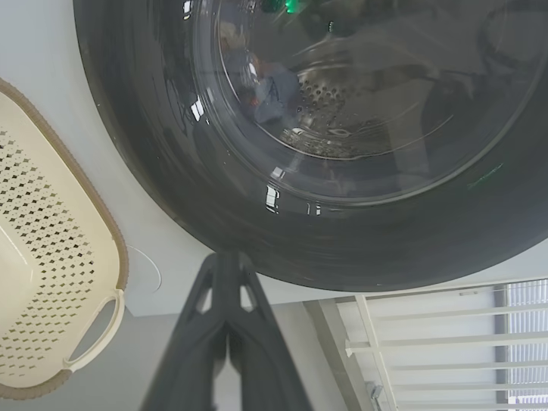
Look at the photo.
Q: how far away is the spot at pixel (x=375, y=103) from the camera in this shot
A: Maybe 0.357 meters.
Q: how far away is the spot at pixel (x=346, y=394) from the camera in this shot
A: Maybe 1.733 meters.
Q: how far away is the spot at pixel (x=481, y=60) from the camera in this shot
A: Maybe 0.305 meters.
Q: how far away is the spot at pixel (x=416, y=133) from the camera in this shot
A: Maybe 0.355 meters.
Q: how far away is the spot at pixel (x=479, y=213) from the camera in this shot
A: Maybe 0.349 meters.
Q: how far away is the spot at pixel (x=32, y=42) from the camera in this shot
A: Maybe 0.338 meters.
